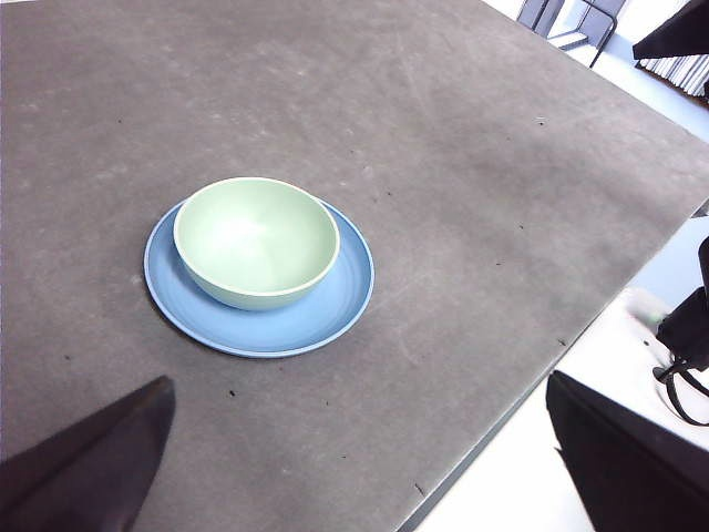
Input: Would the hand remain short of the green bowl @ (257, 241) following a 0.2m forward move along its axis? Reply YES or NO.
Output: YES
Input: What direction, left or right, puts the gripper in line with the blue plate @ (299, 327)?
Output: Left for the blue plate.
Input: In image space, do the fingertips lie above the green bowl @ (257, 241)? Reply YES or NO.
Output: NO.
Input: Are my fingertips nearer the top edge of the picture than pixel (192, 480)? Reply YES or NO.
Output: YES.
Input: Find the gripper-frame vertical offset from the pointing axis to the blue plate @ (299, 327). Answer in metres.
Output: The gripper should go 0.132m down.
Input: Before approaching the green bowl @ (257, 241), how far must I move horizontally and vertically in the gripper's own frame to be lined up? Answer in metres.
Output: It's 0.103m left and 0.077m down.
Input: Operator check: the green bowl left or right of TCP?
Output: Left, no doubt.
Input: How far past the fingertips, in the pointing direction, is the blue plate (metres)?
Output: Something like 0.286m.
